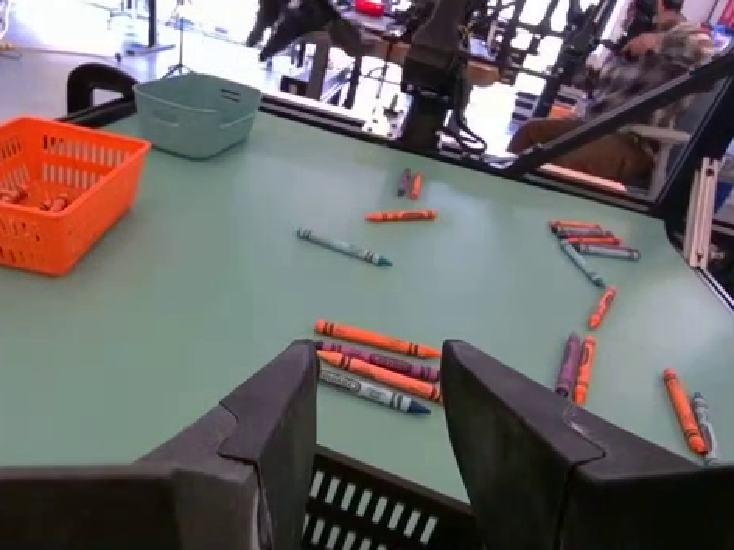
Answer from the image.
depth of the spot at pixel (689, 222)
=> 26.4 inches.
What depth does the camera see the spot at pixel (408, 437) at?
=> 12.3 inches.
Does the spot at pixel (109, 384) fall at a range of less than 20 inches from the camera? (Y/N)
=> Y.
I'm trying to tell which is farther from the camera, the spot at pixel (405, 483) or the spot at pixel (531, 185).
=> The spot at pixel (531, 185).
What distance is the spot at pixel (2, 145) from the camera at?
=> 15.3 inches.
